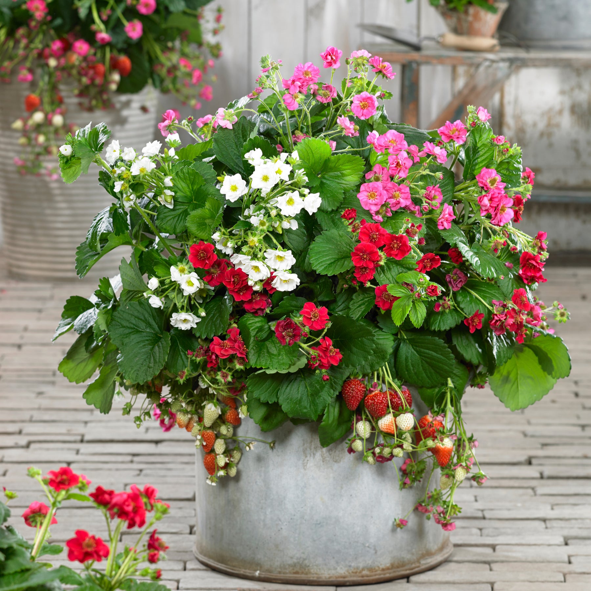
1. Range to the rusty metal rim (m)? Number only.
1.76
2. Please tell me the depth of the double-petalled red flower at column 86, row 547 as seen from the camera. In m, please. Number only.
1.26
3. Where along the depth axis is the serrated green leaf at column 139, row 340, counting from the camera (m)? Number only.
1.66
4. Depth to point column 336, row 192, please. In m, please. Number only.
1.66
5. Along the viewing direction, how far away is point column 207, row 418 (m)? Number only.
1.71
6. How far do you reckon the serrated green leaf at column 139, row 340 is from the rusty metal rim at column 331, row 579 (m)? Number only.
0.40
